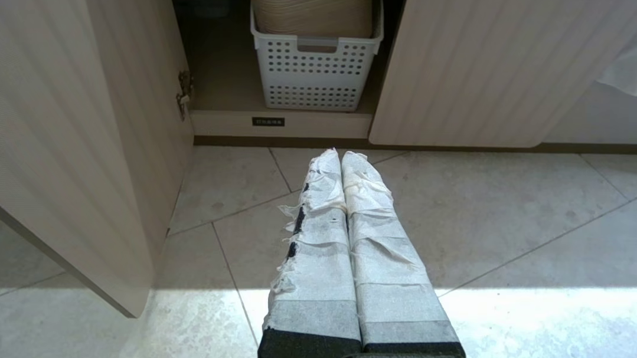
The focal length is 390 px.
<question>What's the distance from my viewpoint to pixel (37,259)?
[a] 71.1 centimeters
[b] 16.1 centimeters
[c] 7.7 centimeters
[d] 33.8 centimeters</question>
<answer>a</answer>
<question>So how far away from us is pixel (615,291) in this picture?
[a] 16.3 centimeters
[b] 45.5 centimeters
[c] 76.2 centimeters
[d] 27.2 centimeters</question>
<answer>c</answer>
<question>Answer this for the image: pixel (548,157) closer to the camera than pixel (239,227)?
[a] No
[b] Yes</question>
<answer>a</answer>
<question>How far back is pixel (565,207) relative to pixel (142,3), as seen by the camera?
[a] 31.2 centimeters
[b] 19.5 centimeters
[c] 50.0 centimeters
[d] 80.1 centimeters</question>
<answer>a</answer>
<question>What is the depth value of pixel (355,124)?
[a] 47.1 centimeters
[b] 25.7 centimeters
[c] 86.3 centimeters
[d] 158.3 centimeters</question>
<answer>c</answer>
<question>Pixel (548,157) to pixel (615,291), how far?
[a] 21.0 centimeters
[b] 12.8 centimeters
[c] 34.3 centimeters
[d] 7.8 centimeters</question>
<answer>c</answer>
